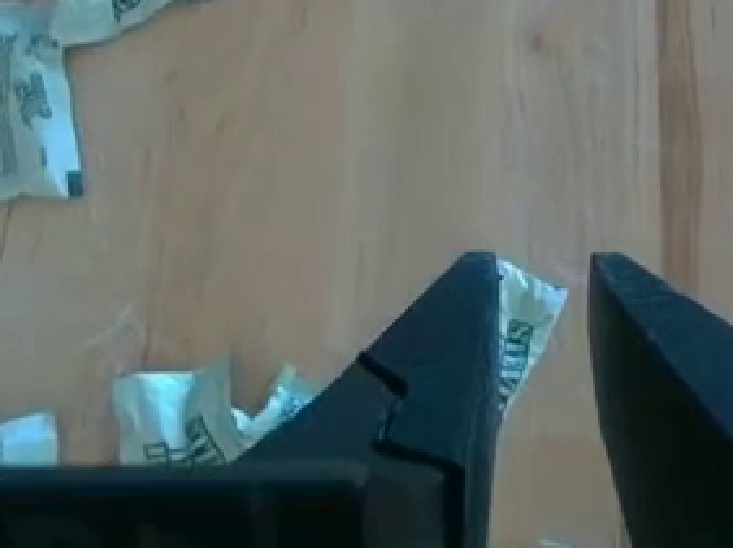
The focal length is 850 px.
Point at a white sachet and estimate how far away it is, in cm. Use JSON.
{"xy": [14, 118], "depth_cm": 21.9}
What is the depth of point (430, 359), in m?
0.07
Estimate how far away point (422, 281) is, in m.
0.22
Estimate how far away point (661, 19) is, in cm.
24.4
